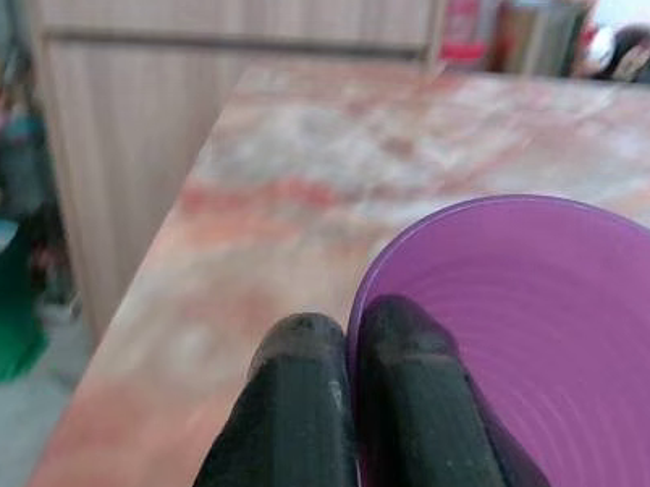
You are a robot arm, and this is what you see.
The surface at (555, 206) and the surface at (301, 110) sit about 0.57 m from each other.
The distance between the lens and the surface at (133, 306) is 0.35 m.
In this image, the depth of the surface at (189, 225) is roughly 0.43 m.
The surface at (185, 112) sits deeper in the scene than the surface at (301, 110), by 0.32 m.
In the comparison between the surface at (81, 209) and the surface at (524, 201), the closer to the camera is the surface at (524, 201).
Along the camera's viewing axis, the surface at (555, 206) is 0.12 m out.
